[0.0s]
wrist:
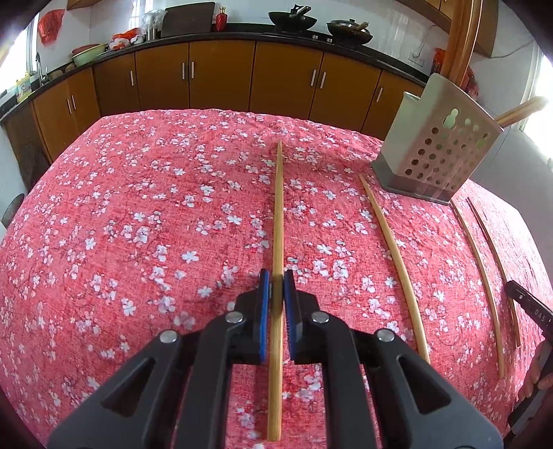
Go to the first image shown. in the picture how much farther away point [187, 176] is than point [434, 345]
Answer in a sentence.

With point [434, 345] set to zero depth, point [187, 176] sits at 73 mm.

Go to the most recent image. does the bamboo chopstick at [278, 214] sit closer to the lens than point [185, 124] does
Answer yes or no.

Yes.

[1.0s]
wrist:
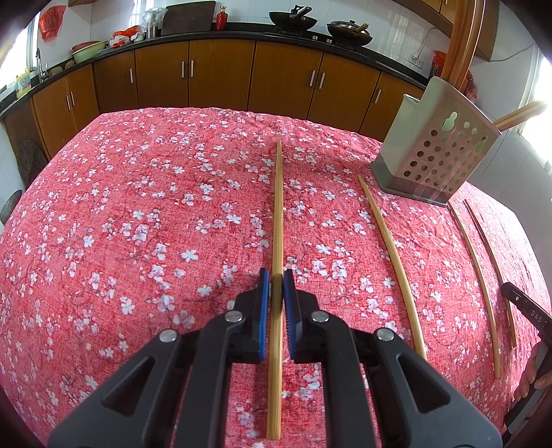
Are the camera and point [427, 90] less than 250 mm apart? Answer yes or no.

Yes.

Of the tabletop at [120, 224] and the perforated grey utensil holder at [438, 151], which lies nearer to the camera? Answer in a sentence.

Of the tabletop at [120, 224] and the perforated grey utensil holder at [438, 151], the camera is closer to the tabletop.

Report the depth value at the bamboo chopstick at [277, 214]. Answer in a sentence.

The bamboo chopstick at [277, 214] sits 164 mm from the camera.

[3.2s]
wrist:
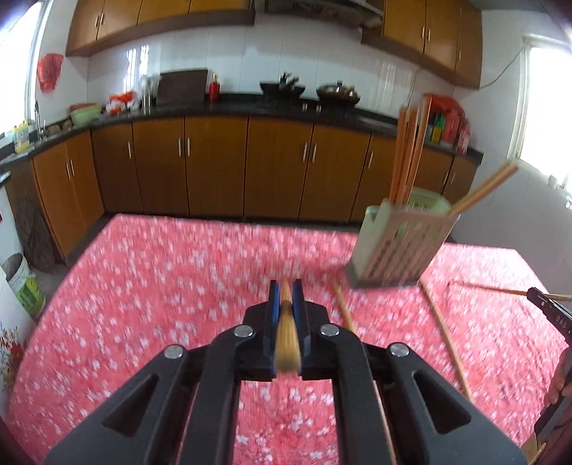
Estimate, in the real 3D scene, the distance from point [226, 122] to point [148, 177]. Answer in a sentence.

The direct distance between point [226, 122] and point [148, 177] works out to 642 mm.

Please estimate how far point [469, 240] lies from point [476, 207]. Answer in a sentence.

The estimated distance from point [476, 207] to point [469, 240] is 312 mm.

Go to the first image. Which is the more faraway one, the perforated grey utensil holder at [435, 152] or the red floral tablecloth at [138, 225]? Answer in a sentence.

Comparing the perforated grey utensil holder at [435, 152] with the red floral tablecloth at [138, 225], the object at greater depth is the perforated grey utensil holder.

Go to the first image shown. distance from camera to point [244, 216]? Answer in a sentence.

Point [244, 216] is at a depth of 162 mm.

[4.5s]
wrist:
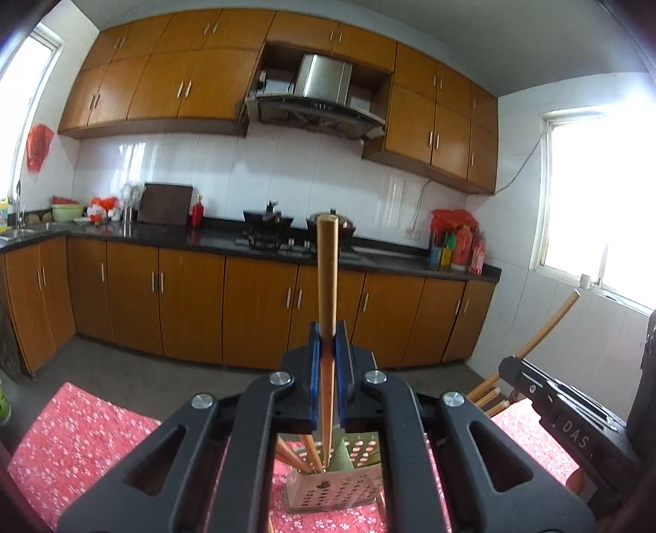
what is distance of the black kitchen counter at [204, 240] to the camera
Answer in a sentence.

The distance from the camera to the black kitchen counter at [204, 240] comes out to 1270 mm.

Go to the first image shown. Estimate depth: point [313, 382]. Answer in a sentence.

Relative to the camera, point [313, 382] sits at a depth of 94 mm.

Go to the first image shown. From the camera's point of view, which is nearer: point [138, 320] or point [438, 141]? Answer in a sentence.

Point [138, 320] and point [438, 141] differ in depth, and the closer of them is point [138, 320].

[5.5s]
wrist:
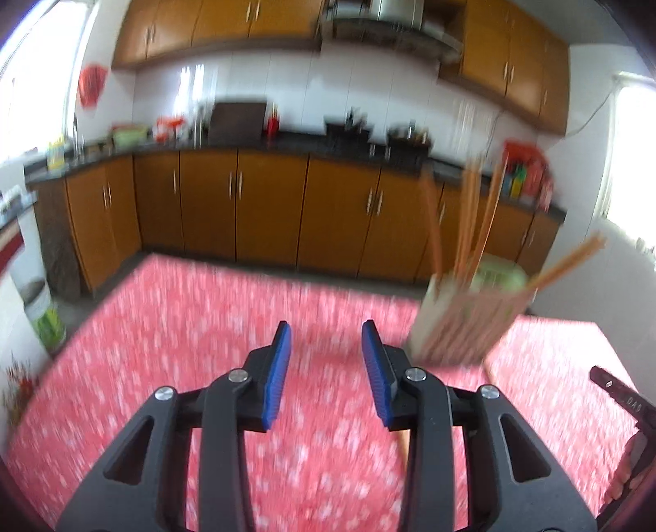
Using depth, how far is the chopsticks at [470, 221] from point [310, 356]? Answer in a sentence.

The distance from the chopsticks at [470, 221] to point [310, 356] is 237 mm.

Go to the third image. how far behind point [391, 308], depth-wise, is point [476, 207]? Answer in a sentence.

The depth gap between point [391, 308] and the farther point [476, 207] is 1177 mm.

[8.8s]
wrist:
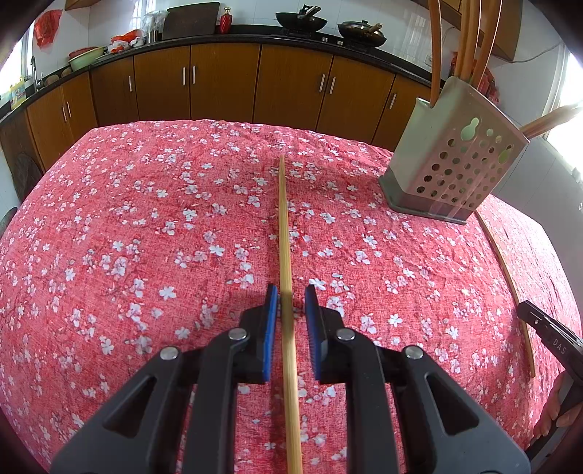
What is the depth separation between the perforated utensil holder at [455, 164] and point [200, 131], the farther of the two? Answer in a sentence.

The camera's distance to point [200, 131] is greater than its distance to the perforated utensil holder at [455, 164] by 88 mm.

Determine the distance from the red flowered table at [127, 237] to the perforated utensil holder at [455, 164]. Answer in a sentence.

The segment joining the red flowered table at [127, 237] and the perforated utensil holder at [455, 164] has a length of 283 mm.

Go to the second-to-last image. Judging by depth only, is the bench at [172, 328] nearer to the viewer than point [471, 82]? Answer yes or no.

Yes.

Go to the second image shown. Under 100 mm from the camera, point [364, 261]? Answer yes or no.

No.

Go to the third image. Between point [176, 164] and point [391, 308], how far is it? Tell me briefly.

Straight-line distance, point [391, 308] to point [176, 164]: 1394 mm.

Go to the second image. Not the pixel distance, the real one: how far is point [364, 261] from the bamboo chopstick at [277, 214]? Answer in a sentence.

A string stretched from point [364, 261] to the bamboo chopstick at [277, 214] would measure 77 mm.

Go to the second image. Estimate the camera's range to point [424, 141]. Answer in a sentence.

The depth of point [424, 141] is 161 mm.

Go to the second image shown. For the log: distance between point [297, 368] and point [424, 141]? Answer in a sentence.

Point [297, 368] and point [424, 141] sit about 222 mm from each other.

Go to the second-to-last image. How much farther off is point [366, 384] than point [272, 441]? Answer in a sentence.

Point [366, 384] is more remote from the camera than point [272, 441] by 79 mm.

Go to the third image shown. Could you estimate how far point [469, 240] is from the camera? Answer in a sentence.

Point [469, 240] has a depth from the camera of 1557 mm.

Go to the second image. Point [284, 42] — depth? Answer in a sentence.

From the look of it, point [284, 42] is 839 mm from the camera.

